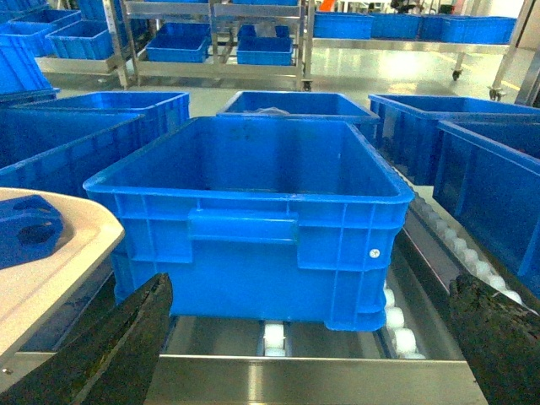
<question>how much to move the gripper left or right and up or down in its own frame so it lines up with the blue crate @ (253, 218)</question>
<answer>Left by 1.3 inches, then down by 3.6 inches</answer>
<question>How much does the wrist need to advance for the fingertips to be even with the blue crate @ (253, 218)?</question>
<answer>7.2 inches</answer>
